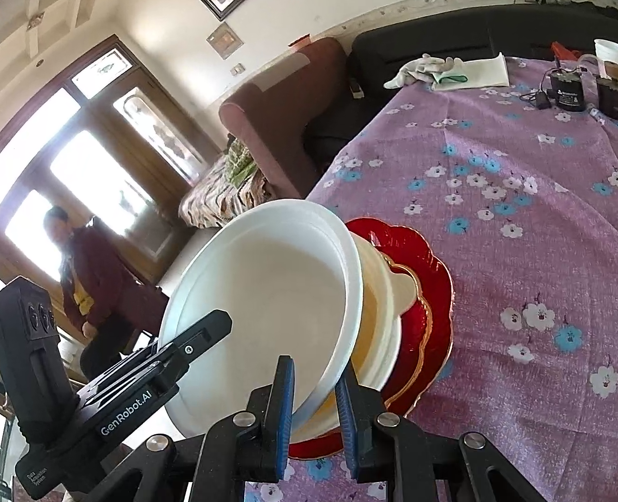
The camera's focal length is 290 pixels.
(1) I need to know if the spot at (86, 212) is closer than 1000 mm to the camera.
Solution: no
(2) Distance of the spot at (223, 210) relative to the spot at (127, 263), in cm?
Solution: around 96.0 cm
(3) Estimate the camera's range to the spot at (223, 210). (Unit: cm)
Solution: around 207.2 cm
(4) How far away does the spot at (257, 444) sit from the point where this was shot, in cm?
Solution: around 6.6 cm
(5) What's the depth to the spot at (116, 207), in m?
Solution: around 2.494 m
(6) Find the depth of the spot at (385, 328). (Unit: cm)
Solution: around 13.3 cm
